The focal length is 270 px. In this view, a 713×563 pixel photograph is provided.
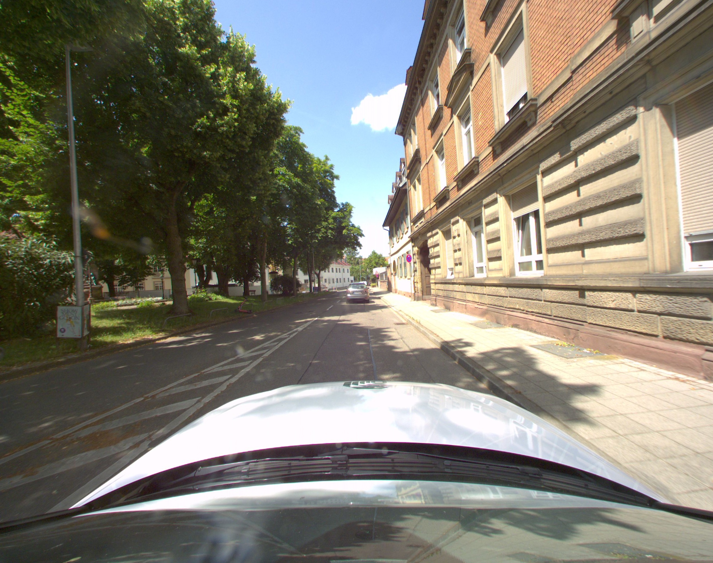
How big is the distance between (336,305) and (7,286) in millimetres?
14227

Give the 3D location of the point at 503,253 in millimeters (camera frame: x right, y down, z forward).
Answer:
(3906, -722, 7330)

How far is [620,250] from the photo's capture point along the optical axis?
13.4ft

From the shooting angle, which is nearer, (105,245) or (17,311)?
(17,311)

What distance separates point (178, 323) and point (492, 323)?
12427mm

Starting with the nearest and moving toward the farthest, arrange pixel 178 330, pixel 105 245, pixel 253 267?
pixel 178 330, pixel 105 245, pixel 253 267

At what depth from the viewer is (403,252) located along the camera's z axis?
74.9ft

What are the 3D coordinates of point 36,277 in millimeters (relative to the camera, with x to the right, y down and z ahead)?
(-9840, -72, 8086)

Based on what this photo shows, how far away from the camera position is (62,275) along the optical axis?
28.6 feet

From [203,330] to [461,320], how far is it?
10.2 meters

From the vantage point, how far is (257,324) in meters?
11.6

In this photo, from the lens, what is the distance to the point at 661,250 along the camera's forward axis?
3560 millimetres

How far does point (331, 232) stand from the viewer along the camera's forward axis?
29596 mm

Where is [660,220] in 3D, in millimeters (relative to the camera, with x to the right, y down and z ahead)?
(3985, -789, 3559)

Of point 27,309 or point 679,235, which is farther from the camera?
point 27,309

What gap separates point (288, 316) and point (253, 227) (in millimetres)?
8758

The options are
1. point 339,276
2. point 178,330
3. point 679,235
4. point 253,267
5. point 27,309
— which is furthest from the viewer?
point 339,276

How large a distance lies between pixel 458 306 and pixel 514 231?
411 centimetres

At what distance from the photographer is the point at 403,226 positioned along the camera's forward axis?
71.4 ft

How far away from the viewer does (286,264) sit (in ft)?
139

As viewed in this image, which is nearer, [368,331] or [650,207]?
[650,207]

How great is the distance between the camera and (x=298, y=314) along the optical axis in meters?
14.9

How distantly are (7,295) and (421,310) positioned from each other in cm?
1415
